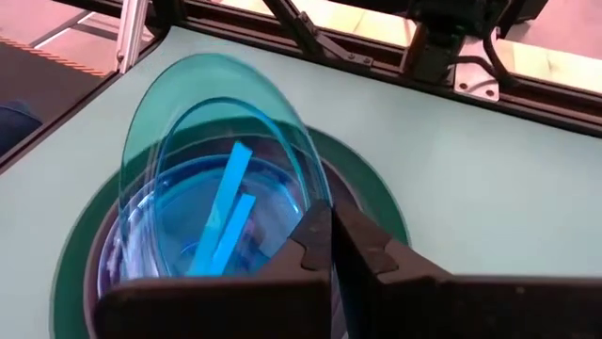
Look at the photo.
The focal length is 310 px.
(1) Pick the farther one: the spot at <410, 158> or the spot at <198, 220>.
(1) the spot at <198, 220>
(2) the spot at <410, 158>
Solution: (2)
(2) Which one is more in the foreground, the spot at <319, 97> or the spot at <234, 37>?
(1) the spot at <234, 37>
(2) the spot at <319, 97>
Solution: (2)
(3) If I'm looking through this camera, how far away is the spot at <55, 172>?
(1) 49.2cm
(2) 31.7cm
Solution: (2)
(4) Say the depth of the spot at <444, 230>.
(1) 87.1cm
(2) 27.6cm
(3) 49.1cm
Solution: (2)
(5) dist the spot at <319, 97> to the spot at <444, 230>?
(1) 20.8cm
(2) 36.5cm
Solution: (1)
(6) Is the spot at <541, 130> less than 20cm away from where the picture was taken?
(1) Yes
(2) No
Solution: (2)
